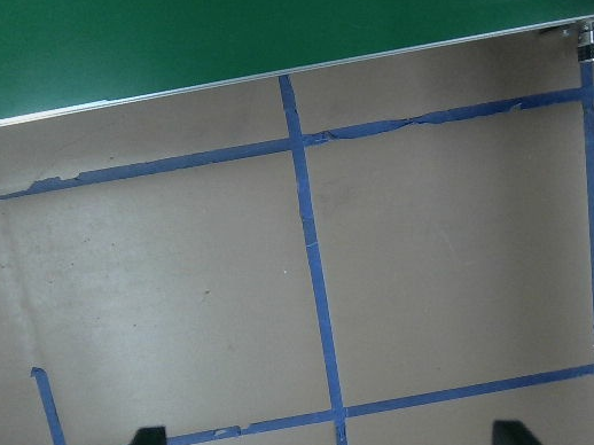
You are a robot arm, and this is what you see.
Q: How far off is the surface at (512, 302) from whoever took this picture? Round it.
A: 46 centimetres
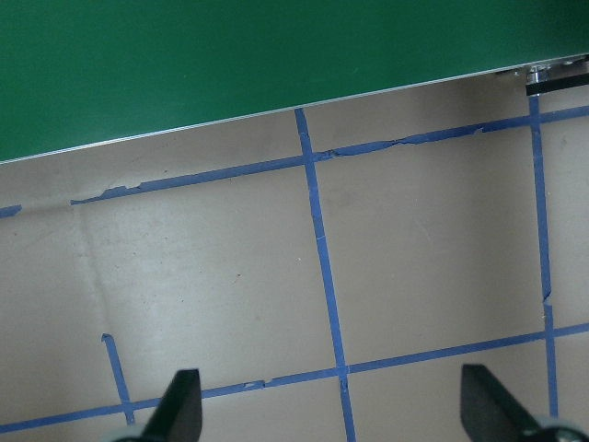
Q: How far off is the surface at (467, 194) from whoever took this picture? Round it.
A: 45 centimetres
